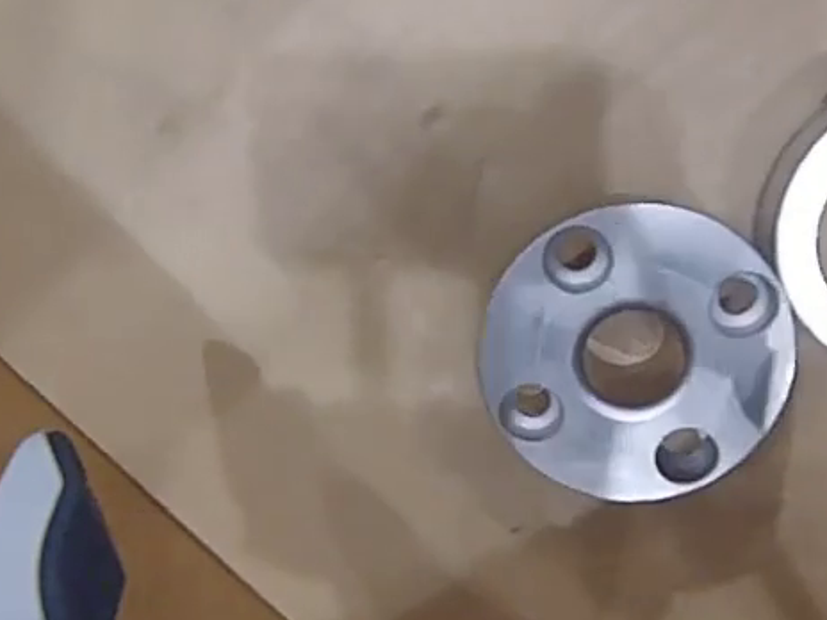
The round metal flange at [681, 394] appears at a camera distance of 15.2 cm.
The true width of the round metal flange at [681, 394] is 5.6 cm.
